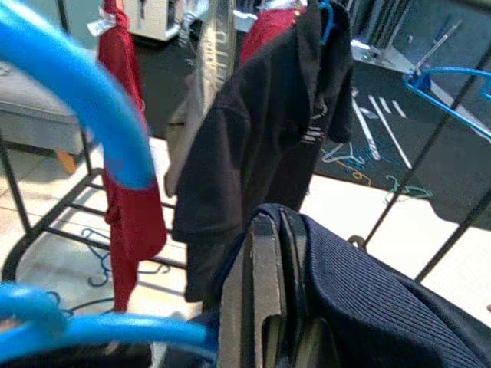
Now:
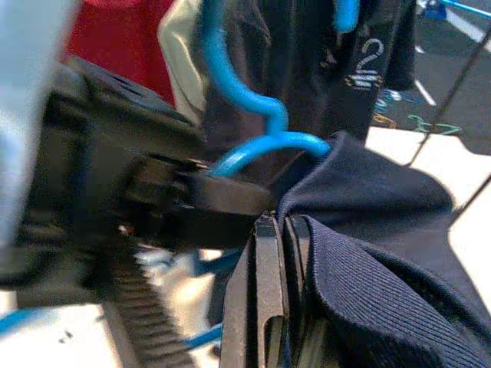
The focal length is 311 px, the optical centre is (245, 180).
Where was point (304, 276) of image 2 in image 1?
on the gripper
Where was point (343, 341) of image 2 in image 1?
on the gripper
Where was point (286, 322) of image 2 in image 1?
on the gripper
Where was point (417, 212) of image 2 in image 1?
hidden
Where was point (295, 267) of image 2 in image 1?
on the gripper
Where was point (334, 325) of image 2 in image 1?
on the gripper
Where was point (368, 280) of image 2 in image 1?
on the gripper
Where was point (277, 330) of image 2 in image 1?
on the gripper
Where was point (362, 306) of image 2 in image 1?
on the gripper
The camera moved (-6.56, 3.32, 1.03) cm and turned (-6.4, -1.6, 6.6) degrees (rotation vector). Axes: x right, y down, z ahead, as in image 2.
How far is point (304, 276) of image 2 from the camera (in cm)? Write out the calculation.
Same point in image 1: it moves with the camera, so can't triangulate
Depth by eye ≈ 7.2 cm
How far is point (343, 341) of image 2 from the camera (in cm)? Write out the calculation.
Same point in image 1: it moves with the camera, so can't triangulate
Depth by eye ≈ 6.1 cm
